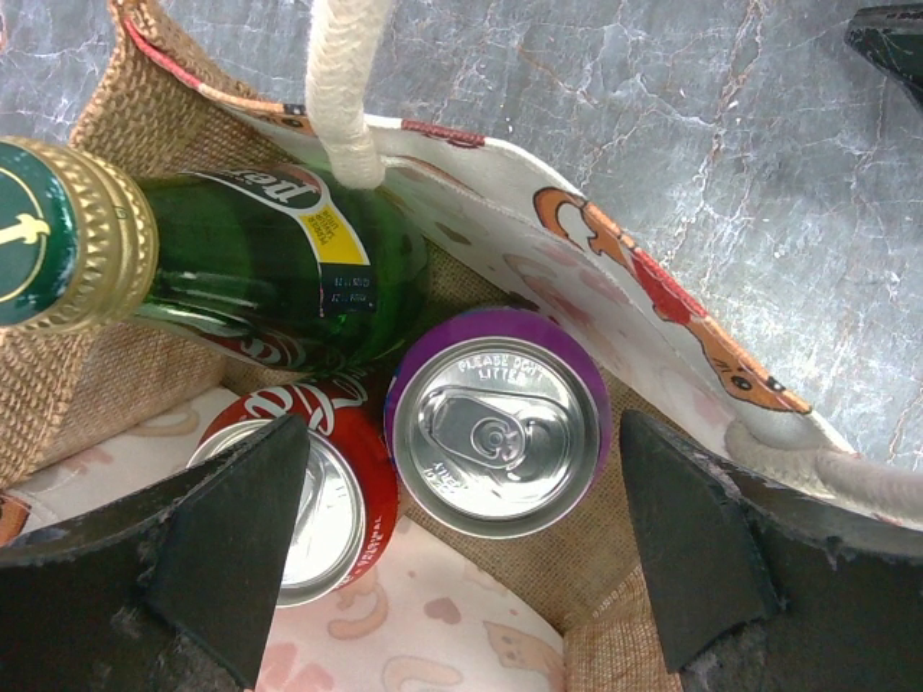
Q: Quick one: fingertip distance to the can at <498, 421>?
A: About 1.1 cm
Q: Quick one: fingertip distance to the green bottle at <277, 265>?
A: About 6.0 cm
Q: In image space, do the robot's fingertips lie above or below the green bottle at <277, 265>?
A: Below
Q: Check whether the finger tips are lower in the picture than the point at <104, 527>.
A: No
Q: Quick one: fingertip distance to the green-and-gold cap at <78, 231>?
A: About 9.5 cm
